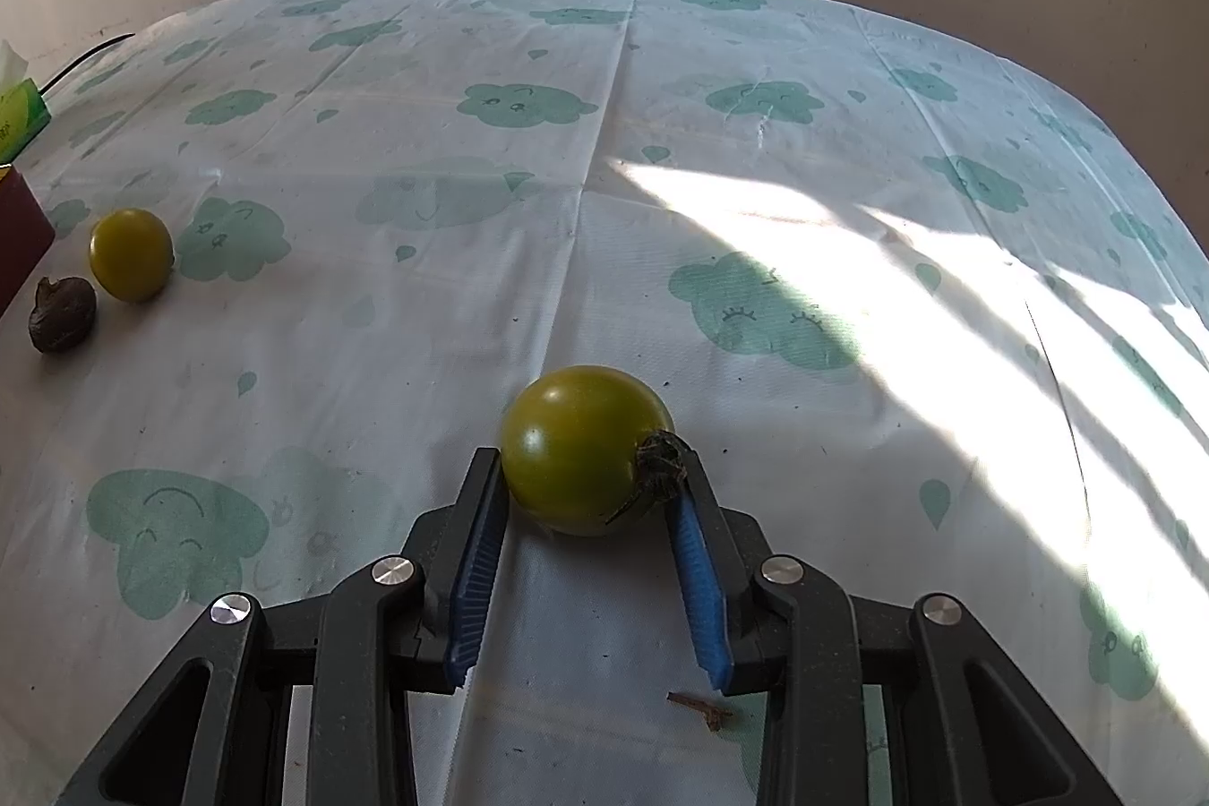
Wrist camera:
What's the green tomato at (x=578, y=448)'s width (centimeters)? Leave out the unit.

3

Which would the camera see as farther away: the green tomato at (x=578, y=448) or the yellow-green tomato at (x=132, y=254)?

yellow-green tomato

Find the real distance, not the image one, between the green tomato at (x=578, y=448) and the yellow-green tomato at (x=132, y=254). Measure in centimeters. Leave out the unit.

17

